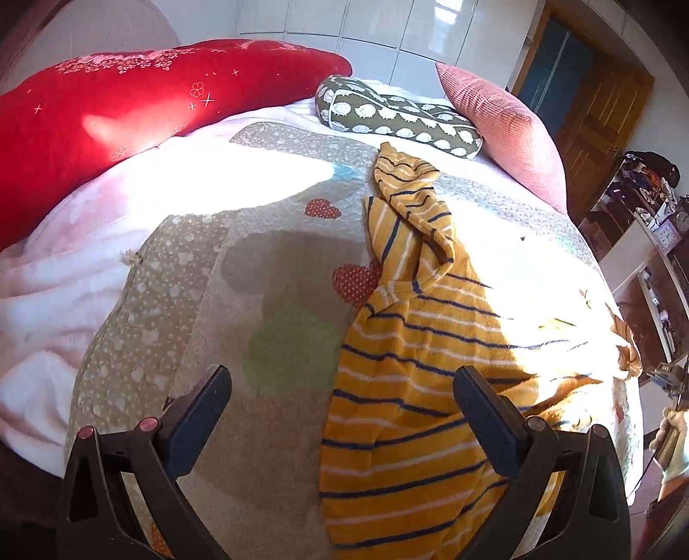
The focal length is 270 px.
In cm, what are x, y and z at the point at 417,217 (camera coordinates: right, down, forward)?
(8.5, -8.1, 28.3)

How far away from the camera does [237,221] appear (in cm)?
28.0

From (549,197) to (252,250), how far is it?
72.7 centimetres

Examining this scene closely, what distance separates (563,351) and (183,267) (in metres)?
0.471

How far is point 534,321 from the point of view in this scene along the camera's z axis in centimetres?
27.6

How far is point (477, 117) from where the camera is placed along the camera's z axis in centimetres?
45.4

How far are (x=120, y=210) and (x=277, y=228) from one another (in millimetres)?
241

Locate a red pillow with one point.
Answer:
(129,111)

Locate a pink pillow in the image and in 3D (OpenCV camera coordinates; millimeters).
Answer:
(504, 125), at (326, -331, 384)

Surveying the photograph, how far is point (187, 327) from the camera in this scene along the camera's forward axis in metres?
0.199

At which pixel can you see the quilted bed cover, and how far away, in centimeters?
[241,275], 24.3 centimeters

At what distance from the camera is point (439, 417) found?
18.5 cm

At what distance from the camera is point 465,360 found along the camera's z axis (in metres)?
0.225

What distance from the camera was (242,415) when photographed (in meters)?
0.167

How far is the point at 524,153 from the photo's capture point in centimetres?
40.1

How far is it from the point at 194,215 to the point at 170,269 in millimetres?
79

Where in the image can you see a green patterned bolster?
(396, 116)

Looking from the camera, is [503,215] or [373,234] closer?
[373,234]

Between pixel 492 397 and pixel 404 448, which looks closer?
pixel 492 397

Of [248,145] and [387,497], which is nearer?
[387,497]

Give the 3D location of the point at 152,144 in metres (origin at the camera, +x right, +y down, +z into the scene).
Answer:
(-0.362, -0.278, 0.350)
